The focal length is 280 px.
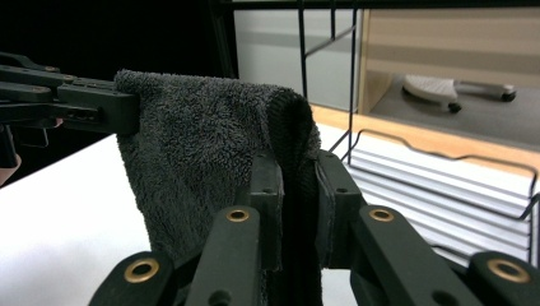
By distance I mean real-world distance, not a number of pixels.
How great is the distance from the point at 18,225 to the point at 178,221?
0.38 metres

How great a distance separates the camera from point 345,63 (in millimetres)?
1456

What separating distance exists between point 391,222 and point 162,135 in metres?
0.13

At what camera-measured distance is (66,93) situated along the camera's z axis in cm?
14.8

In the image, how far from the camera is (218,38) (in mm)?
1547

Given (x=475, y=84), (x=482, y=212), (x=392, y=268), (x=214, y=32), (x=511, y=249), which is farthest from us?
(x=475, y=84)

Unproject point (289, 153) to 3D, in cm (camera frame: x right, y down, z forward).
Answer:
(0.7, 0.0, 9.7)

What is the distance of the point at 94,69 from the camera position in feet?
4.21

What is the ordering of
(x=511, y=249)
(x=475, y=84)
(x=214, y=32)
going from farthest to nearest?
(x=475, y=84)
(x=214, y=32)
(x=511, y=249)

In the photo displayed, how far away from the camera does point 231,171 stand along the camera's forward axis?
4.92 inches

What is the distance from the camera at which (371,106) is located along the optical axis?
1.75 meters

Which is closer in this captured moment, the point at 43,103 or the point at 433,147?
the point at 43,103

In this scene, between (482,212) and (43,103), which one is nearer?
(43,103)

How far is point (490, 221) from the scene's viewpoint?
11.83 inches

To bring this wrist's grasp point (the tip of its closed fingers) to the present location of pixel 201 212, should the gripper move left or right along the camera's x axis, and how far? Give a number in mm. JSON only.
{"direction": "left", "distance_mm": 44}

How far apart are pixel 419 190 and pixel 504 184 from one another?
10.3 centimetres

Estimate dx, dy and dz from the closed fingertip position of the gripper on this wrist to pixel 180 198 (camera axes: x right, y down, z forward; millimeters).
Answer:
(-60, 19, 45)

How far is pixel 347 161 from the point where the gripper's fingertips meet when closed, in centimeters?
32.2

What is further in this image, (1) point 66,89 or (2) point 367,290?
(1) point 66,89

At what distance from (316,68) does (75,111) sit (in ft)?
4.98

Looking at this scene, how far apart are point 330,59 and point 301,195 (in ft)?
4.97

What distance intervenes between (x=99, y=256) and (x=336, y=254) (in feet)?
1.12

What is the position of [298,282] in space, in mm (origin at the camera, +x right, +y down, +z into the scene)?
(10, 45, 96)

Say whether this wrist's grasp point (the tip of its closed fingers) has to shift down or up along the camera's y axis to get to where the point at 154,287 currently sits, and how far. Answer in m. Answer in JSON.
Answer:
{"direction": "down", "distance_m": 0.018}

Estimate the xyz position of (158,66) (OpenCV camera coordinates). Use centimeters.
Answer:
(-62.8, -48.5, 156.2)

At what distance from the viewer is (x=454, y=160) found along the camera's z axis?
395 mm

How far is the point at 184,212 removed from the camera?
0.520 feet
